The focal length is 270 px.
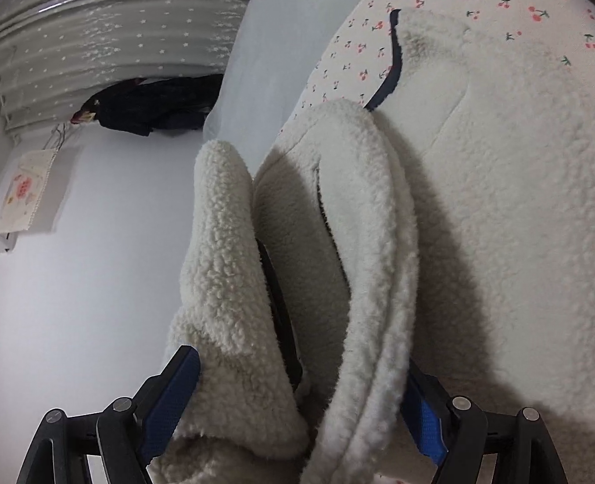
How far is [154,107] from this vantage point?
1.69 m

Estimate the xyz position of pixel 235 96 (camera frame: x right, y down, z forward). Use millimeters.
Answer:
(-194, -474, 773)

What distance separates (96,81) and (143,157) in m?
0.89

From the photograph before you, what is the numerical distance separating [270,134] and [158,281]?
1327 mm

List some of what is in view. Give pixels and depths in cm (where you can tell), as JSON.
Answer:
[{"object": "jacket", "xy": [532, 231]}, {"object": "white wall", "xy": [92, 275], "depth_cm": 131.2}]

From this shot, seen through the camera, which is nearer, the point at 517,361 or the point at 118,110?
the point at 517,361

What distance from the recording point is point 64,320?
43.77 inches

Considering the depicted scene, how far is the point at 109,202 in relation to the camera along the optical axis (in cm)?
157.6

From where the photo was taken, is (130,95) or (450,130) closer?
(450,130)

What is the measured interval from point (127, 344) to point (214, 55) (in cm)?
215.0

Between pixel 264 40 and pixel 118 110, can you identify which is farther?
pixel 118 110

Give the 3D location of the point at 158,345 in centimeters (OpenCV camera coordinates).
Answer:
(-77.1, 55.6, 128.4)

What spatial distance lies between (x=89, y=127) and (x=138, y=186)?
1.00 meters

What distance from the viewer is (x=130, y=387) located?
3.642 feet

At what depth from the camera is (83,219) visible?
1445 millimetres

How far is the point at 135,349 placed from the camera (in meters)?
1.23

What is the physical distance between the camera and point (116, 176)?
1.69m

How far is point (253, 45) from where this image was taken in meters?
0.61
